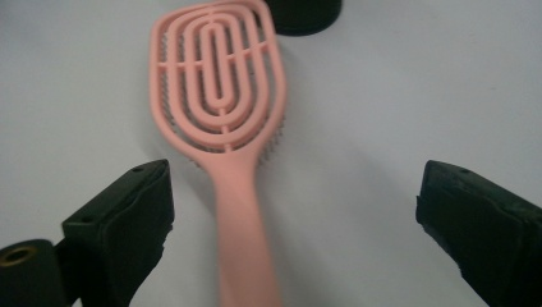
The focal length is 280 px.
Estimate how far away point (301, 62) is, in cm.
20.0
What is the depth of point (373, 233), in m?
0.152
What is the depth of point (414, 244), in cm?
15.0
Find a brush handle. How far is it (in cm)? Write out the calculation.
Position in the image: (249, 285)
Opposite edges: (218, 241), (266, 239)
Apparent size = √((266 − 218)² + (241 − 239)²) = 48 px
Actual size ≈ 2.1 cm
Distance = focal length × actual size / apparent size = 280 × 2.1 / 48 = 12.2 cm
